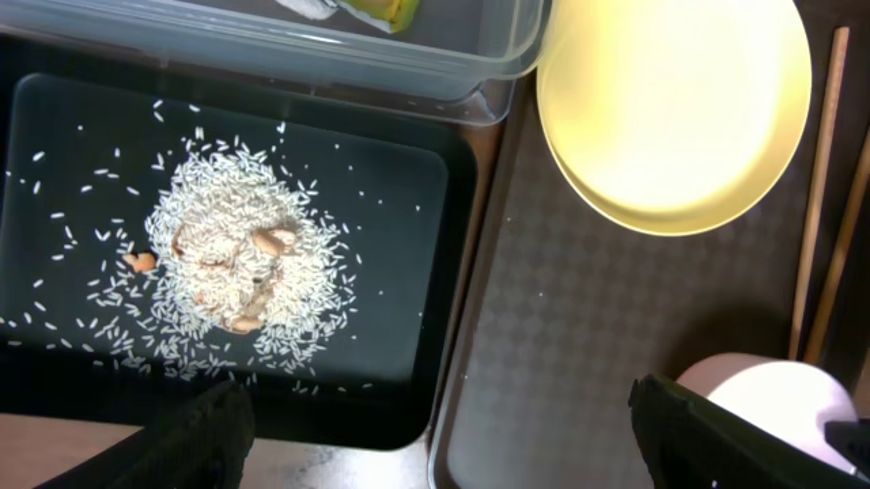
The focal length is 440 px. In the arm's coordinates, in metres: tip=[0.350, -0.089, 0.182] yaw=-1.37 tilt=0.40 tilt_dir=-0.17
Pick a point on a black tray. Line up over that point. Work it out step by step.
Black tray: at (68, 88)
Where the gripper would land: (391, 273)
Offset right in the picture: about -0.181 m
Offset up in the picture: about 0.107 m
Picture right, in the arm's axes = (cos(yaw), sin(yaw)) = (cos(-1.37), sin(-1.37)) = (0.199, -0.980)
Picture up, in the arm's axes = (-sin(yaw), cos(yaw)) = (0.980, 0.199)
Move = offset right * picture right + offset up * picture up = -0.181 * (0.199, -0.980) + 0.107 * (0.980, 0.199) = (0.069, 0.199) m
Target = tip + move = (0.350, -0.089) + (0.069, 0.199) = (0.419, 0.110) m
Distance to move = sqrt(0.069^2 + 0.199^2) = 0.211 m
Already lined up (within 0.02 m)? 0.211 >= 0.02, so no
